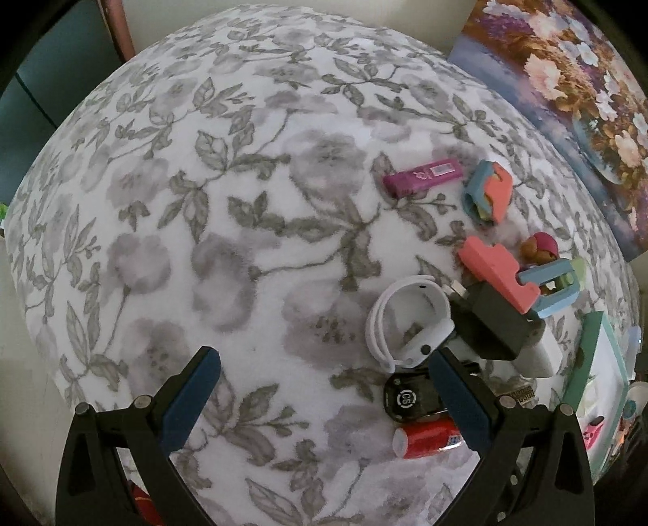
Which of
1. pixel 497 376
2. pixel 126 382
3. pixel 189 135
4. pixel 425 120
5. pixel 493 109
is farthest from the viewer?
pixel 493 109

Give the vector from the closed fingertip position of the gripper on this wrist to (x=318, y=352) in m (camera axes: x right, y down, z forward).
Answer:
(-0.003, 0.011, 0.017)

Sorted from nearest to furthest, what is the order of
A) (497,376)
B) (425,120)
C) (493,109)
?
(497,376) → (425,120) → (493,109)

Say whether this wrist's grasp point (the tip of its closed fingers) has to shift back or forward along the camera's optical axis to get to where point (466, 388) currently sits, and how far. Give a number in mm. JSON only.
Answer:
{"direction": "back", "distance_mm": 56}

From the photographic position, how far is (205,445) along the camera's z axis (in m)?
0.126

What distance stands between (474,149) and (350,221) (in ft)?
0.528

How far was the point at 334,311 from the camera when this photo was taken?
154 mm

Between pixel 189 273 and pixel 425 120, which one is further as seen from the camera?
pixel 425 120

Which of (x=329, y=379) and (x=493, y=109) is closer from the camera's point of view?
(x=329, y=379)

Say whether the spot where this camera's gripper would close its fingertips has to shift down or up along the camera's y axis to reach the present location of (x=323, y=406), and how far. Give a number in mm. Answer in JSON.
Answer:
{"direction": "down", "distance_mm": 45}

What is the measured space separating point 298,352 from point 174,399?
0.288ft

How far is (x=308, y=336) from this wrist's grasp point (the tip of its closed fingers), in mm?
21

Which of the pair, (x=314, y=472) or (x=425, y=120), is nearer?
(x=314, y=472)

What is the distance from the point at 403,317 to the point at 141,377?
0.616 feet

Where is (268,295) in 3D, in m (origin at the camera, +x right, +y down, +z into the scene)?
(-0.034, 0.011, 0.152)

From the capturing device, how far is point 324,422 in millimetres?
138

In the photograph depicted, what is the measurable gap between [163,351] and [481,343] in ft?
0.701

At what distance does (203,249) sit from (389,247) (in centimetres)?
12.7

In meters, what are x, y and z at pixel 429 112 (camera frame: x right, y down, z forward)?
(0.115, -0.178, 0.206)

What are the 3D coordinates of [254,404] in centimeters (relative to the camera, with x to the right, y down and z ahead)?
(-4.3, 7.9, 13.7)

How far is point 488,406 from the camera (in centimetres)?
6.2

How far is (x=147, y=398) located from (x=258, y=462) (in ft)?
0.342

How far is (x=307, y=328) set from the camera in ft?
0.492

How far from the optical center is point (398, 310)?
15.8 cm

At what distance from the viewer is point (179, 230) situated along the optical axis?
155mm

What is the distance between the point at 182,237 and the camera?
15.4 centimetres

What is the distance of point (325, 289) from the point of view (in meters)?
0.156
